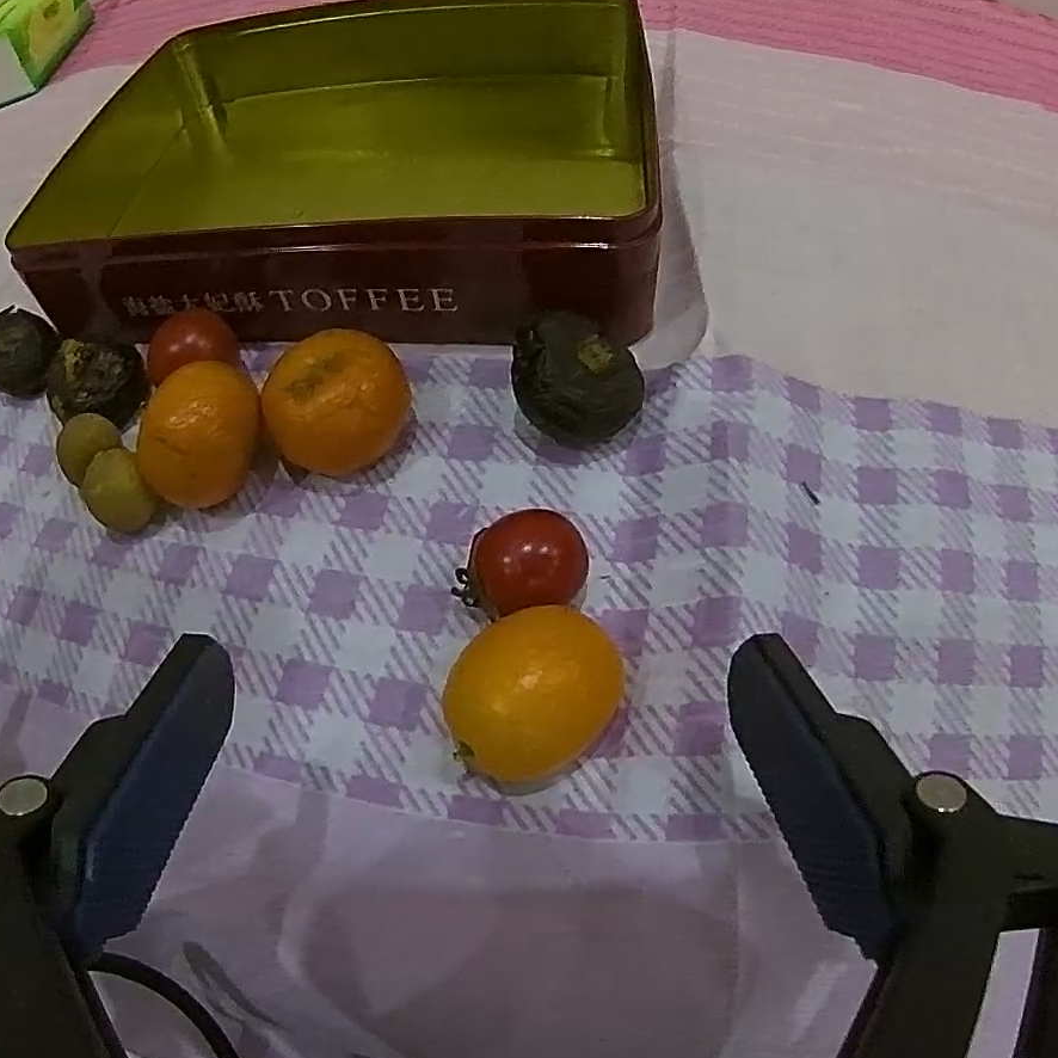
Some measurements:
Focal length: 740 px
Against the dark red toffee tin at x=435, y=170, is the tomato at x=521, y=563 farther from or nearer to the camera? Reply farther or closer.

Closer.

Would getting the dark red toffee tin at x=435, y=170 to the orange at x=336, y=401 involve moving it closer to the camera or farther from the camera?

Closer.

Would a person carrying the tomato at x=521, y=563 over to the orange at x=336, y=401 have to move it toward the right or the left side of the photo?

Left.

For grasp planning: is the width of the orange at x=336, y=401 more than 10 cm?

Nope.

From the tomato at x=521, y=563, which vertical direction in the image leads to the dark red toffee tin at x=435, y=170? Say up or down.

Up.

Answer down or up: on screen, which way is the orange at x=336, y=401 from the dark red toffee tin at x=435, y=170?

Down.

